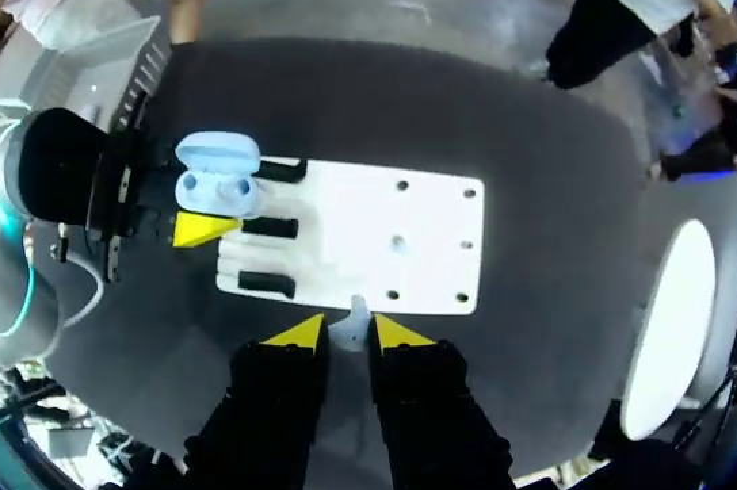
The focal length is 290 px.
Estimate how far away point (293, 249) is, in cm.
30.2
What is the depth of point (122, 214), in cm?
14.1
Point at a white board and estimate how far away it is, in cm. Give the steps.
Location: (392, 237)
Edges: (345, 309), (359, 165)
Apparent size = √((359 - 345)² + (309 - 165)²) = 145 px
Physical size ≈ 15.8 cm
Depth = focal length · physical size / apparent size = 290 · 15.8 / 145 = 31.6 cm
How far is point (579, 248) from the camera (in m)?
0.314
